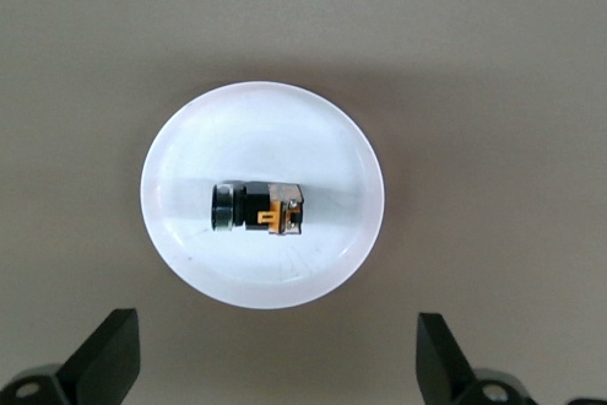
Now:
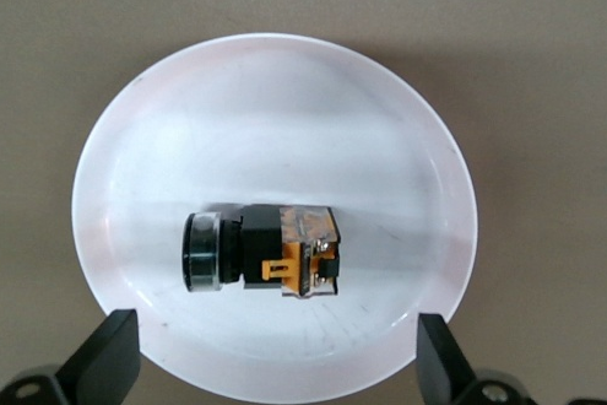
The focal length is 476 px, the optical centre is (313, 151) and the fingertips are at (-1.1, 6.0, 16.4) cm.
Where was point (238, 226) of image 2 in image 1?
[244, 192]
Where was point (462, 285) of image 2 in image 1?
[375, 234]
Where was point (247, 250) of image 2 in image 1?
[249, 206]
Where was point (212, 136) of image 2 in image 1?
[228, 139]
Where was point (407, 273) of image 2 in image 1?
[344, 227]
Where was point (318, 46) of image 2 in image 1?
[294, 89]
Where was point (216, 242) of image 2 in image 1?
[231, 201]
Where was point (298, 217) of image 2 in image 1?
[279, 189]
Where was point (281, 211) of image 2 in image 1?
[269, 185]
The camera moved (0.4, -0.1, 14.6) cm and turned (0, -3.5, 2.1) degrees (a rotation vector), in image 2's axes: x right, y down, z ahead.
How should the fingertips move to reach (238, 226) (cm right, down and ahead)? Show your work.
In image 1: (244, 192)
Lens distortion: small
Corrected for the turn = (244, 192) rotated by (0, 3.5, -2.1) degrees = (275, 194)
Disparity in x = 275 - 238 = 37 px
Pixels from centre = 275 - 313 = -38 px
Depth = (focal length * move right - pixels from centre * move ahead) / disparity = (476 * 0.4 - (-38) * 14.6) / 37 = (190.4 - (-554.8)) / 37 = 745.2 / 37 = 20.1 cm
Right of the camera = (x - centre x) * depth / focal length = (238 - 313) * 20.1 / 476 = -3.2 cm
Down from the camera = (y - centre y) * depth / focal length = (226 - 151) * 20.1 / 476 = 3.2 cm
Offset = (right, down, depth) - fingertips = (-3.2, 3.2, 20.1) - (-1.1, 6.0, 16.4) = (-2.1, -2.8, 3.7) cm
Between the fingers? no
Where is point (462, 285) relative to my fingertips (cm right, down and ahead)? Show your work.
In image 1: (375, 234)
Lens distortion: small
Corrected for the turn = (375, 234) rotated by (0, 3.5, -2.1) degrees = (408, 232)
Disparity in x = 408 - 462 = -54 px
Pixels from centre = 408 - 313 = 95 px
Depth = (focal length * move right - pixels from centre * move ahead) / disparity = (476 * 0.4 - 95 * 14.6) / (-54) = (190.4 - 1387) / (-54) = -1196.6 / (-54) = 22.2 cm
Right of the camera = (x - centre x) * depth / focal length = (462 - 313) * 22.2 / 476 = 6.9 cm
Down from the camera = (y - centre y) * depth / focal length = (285 - 151) * 22.2 / 476 = 6.2 cm
Offset = (right, down, depth) - fingertips = (6.9, 6.2, 22.2) - (-1.1, 6.0, 16.4) = (8.0, 0.2, 5.8) cm
Between the fingers? no
